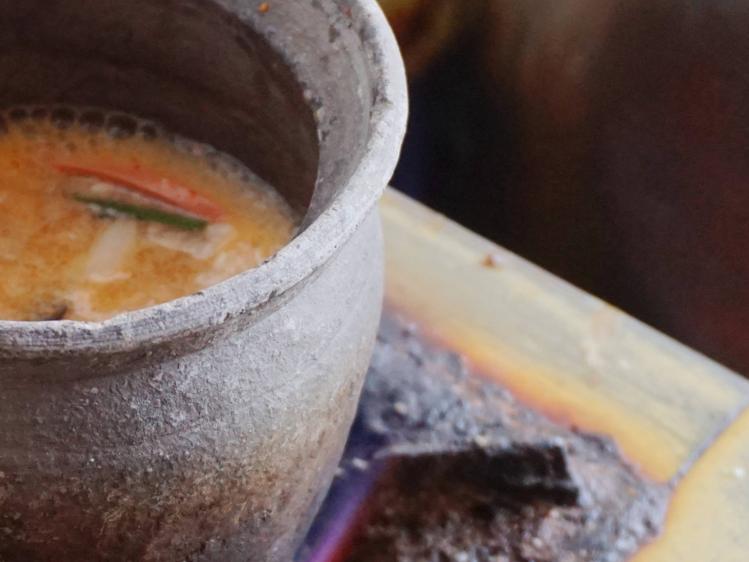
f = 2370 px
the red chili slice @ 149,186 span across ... 0.2 inches
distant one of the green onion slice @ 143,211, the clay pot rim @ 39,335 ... the green onion slice
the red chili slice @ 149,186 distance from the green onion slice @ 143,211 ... 0.4 inches
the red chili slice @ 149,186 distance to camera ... 23.3 inches
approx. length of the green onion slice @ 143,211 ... 1.3 inches
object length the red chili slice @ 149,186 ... 1.7 inches
